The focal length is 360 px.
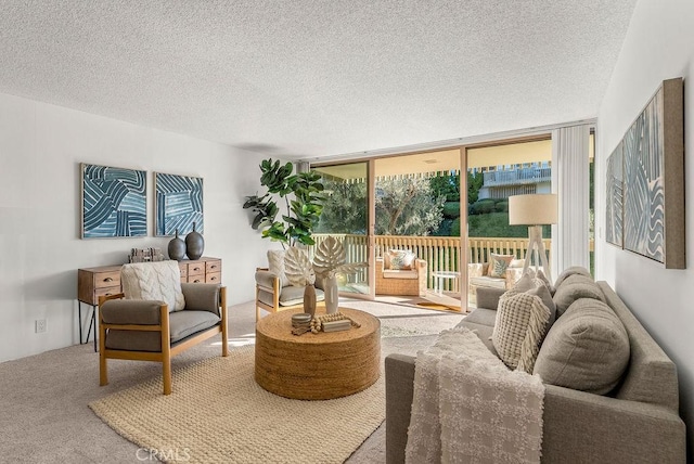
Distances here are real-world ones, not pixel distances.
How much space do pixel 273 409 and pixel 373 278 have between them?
3656 millimetres

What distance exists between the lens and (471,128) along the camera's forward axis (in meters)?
4.30

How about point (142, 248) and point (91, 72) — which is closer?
point (91, 72)

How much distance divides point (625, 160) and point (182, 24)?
104 inches

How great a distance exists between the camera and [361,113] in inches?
147

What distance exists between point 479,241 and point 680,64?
3.89 meters

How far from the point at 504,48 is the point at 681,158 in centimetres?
150

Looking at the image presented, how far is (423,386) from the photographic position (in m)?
1.42

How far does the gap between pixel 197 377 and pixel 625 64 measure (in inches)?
144

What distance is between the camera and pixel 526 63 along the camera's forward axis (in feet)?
8.60

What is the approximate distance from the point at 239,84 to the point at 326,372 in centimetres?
234

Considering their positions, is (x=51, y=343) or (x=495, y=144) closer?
(x=51, y=343)

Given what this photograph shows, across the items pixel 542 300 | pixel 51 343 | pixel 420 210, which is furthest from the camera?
pixel 420 210

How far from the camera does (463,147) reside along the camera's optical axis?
4.89m

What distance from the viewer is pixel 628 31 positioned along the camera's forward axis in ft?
7.08

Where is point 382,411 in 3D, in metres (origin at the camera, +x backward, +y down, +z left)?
(-2.30, 1.14, -0.22)

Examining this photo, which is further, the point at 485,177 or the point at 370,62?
the point at 485,177

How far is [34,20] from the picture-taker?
206 cm

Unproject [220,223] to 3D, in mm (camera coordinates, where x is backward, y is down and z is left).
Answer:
(-5195, -116, 1805)

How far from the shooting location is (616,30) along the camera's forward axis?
219 centimetres

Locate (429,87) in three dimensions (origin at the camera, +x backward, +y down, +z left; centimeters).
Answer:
(-303, -120, -69)

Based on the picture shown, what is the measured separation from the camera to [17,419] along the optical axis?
222cm

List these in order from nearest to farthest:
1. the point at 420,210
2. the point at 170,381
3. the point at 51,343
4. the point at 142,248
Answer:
the point at 170,381 → the point at 51,343 → the point at 142,248 → the point at 420,210
